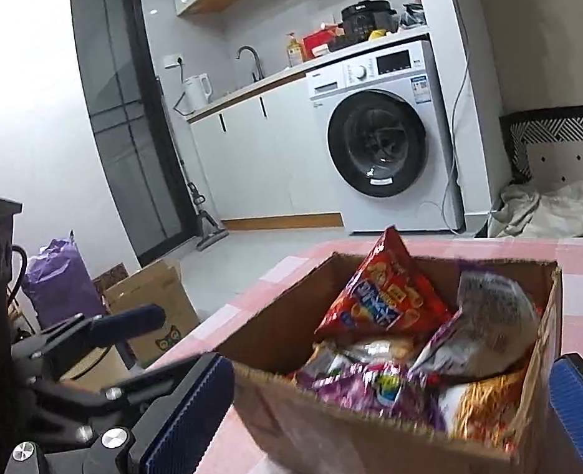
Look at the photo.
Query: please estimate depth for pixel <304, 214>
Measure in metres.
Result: About 2.559m
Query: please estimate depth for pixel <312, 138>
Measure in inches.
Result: About 88.4in
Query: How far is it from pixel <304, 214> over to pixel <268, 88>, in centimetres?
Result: About 86.6cm
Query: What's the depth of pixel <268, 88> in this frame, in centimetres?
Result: About 232.9cm
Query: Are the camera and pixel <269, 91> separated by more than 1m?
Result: Yep
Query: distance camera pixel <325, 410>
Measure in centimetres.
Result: About 17.6cm
